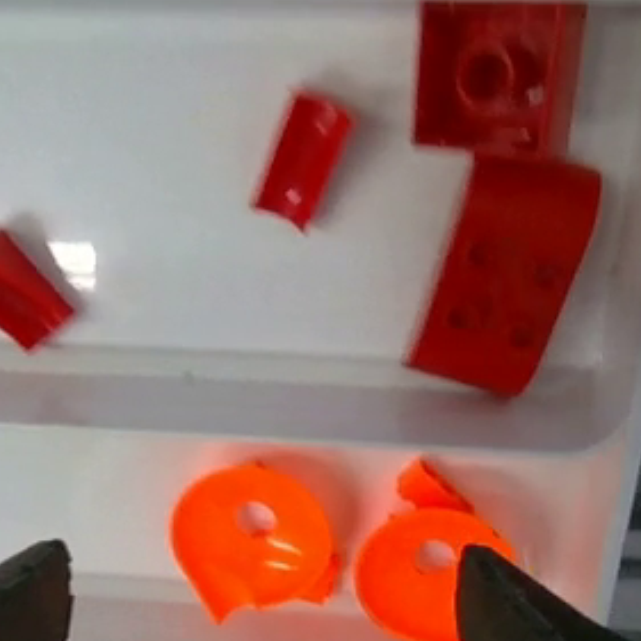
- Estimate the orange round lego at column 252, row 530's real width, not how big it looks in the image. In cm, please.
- approximately 4.7 cm
